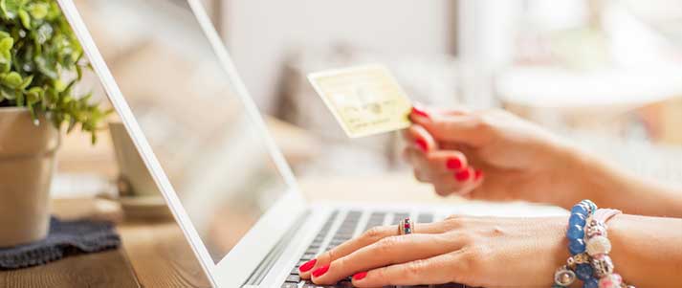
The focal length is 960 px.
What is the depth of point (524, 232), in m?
0.515
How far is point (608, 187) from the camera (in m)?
0.688
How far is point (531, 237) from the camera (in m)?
0.512
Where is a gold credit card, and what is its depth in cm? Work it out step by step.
Pixel: (363, 99)
Edge pixels: (308, 77), (408, 119)
Size in pixels = √((408 − 308)² + (119 − 77)²) = 108 px
Real size ≈ 7.6 cm
Depth = focal length × real size ÷ size in pixels = 960 × 7.6 ÷ 108 = 67.6 cm
